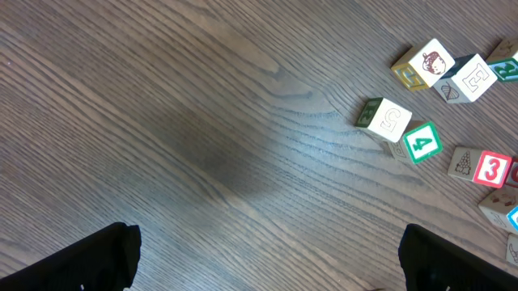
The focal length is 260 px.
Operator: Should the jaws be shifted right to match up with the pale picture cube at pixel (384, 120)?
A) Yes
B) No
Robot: A)
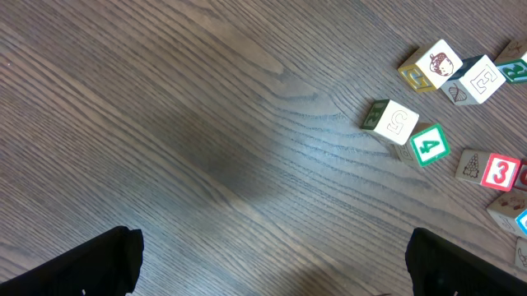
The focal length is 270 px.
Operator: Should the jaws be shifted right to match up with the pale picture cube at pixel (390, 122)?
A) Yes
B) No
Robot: A)
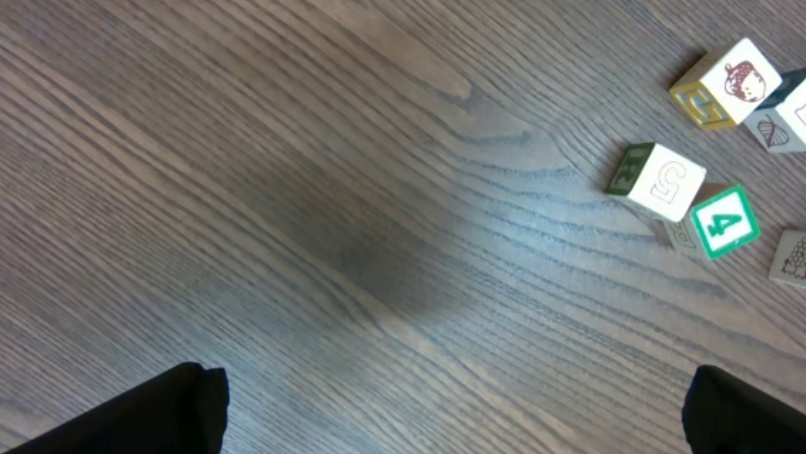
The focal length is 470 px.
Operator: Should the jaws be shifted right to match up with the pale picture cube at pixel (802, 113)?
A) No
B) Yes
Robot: B)
